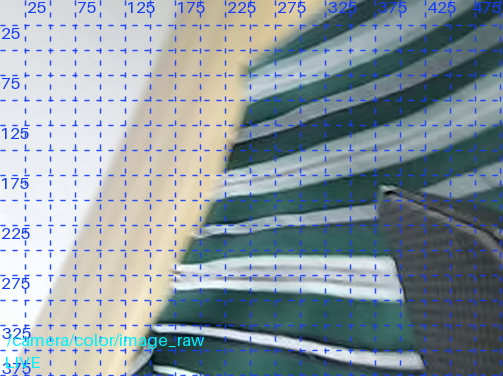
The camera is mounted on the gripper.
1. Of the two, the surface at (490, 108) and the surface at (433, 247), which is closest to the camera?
surface at (433, 247)
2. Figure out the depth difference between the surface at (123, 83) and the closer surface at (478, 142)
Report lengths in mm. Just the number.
493
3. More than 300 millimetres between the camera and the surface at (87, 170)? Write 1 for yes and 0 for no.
1
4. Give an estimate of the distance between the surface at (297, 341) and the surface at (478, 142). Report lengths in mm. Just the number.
88
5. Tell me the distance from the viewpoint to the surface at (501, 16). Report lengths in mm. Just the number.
164
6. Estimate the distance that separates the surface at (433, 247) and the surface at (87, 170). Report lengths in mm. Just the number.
576
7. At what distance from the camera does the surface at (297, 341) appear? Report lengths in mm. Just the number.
188
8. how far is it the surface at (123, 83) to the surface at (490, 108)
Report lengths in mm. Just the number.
557
